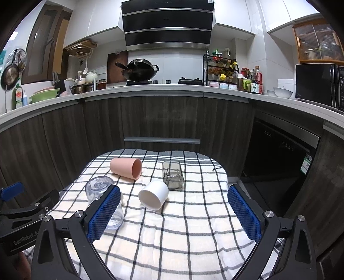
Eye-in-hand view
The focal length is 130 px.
The physical width of the pink cup seen at (x=126, y=168) comes out to seven centimetres.
Comparing the white cup seen at (x=154, y=194) with the pink cup seen at (x=126, y=168), the nearer to the camera is the white cup.
Going straight from the pink cup seen at (x=126, y=168) to the white cup seen at (x=154, y=194) covers sixteen centimetres.
